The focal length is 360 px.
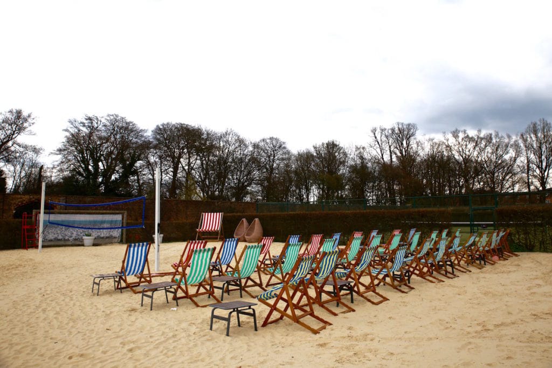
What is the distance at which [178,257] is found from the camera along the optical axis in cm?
1232

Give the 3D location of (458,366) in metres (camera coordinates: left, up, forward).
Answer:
(-1.53, -1.53, 3.04)

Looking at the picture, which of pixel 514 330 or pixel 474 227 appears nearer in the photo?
pixel 514 330

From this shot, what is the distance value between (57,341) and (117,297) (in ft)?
7.13

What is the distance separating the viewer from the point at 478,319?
4699mm

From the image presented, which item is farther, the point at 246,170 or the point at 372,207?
the point at 246,170

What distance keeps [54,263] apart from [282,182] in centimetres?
2274

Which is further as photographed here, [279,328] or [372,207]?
[372,207]

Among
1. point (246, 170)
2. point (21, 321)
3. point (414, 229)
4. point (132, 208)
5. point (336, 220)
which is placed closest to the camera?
point (21, 321)

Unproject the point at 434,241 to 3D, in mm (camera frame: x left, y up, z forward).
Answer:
(-4141, -1491, 9453)

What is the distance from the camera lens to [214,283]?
7.63 meters

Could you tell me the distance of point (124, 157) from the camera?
2873cm

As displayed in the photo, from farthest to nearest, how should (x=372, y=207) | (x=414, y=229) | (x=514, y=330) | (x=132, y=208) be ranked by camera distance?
(x=132, y=208)
(x=372, y=207)
(x=414, y=229)
(x=514, y=330)

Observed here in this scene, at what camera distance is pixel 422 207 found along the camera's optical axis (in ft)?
53.4

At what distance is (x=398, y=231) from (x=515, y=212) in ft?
12.2

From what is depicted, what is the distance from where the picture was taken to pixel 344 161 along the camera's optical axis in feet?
105

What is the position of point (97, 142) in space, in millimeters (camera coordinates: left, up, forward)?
(13474, 3139, 27406)

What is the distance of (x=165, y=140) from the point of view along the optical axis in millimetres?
29984

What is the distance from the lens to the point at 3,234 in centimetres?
1470

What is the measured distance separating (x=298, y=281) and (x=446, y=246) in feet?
16.3

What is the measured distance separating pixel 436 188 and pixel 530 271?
2323 cm

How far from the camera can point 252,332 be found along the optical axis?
438 centimetres

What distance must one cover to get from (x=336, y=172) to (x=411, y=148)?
6.85 metres
